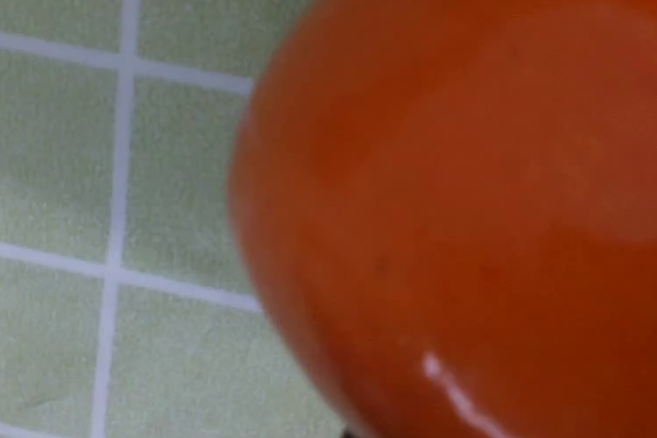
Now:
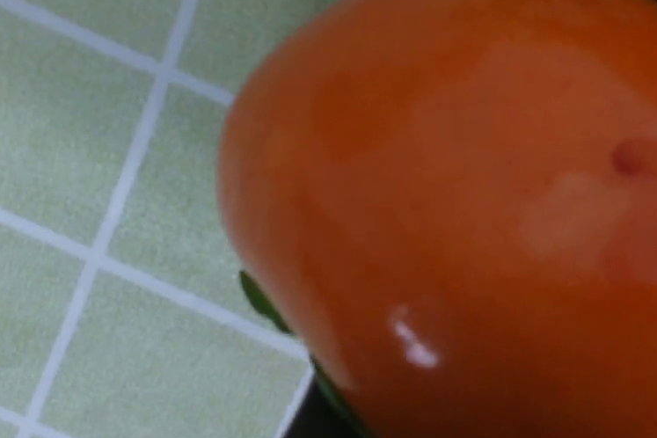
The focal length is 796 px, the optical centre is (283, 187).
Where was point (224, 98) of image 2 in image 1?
[197, 78]
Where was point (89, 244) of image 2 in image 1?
[102, 260]
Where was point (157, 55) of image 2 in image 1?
[114, 47]
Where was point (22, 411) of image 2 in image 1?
[86, 437]
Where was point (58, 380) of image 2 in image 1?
[112, 401]
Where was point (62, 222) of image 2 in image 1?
[70, 245]
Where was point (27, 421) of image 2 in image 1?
out of view
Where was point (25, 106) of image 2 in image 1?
out of view
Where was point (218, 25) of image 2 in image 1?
out of view
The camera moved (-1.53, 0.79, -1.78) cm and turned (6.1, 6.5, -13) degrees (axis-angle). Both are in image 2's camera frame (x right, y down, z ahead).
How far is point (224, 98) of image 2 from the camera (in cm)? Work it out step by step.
Match in image 1: (197, 78)
Lens distortion: small
Corrected for the turn = (197, 78) rotated by (-6.1, -6.5, 13) degrees = (124, 135)
Shift in x = 124 − 224 = -100 px
Pixels from centre = 124 − 283 = -159 px
Depth = (focal length × move right − pixels from centre × move ahead) / shift = (796 × (-1.53) − (-159) × (-1.78)) / (-100) = (-1217.88 − 283.02) / (-100) = -1500.9 / (-100) = 15.0 cm
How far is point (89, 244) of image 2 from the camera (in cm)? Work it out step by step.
Match in image 1: (102, 260)
Lens distortion: small
Corrected for the turn = (102, 260) rotated by (-6.1, -6.5, 13) degrees = (-21, 294)
Shift in x = -21 − 89 = -110 px
Pixels from centre = -21 − 283 = -304 px
Depth = (focal length × move right − pixels from centre × move ahead) / shift = (796 × (-1.53) − (-304) × (-1.78)) / (-110) = (-1217.88 − 541.12) / (-110) = -1759 / (-110) = 16.0 cm
